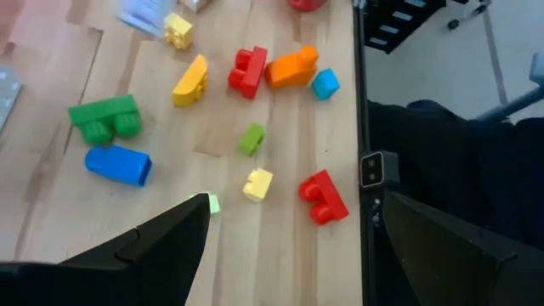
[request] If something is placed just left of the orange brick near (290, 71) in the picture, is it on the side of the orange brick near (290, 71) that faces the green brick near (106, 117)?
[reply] yes
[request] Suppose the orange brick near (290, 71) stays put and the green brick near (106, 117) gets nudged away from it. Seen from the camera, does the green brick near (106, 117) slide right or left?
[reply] left
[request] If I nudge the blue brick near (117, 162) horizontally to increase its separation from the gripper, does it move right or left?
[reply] left
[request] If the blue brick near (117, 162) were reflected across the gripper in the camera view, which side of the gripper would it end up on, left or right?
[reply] right
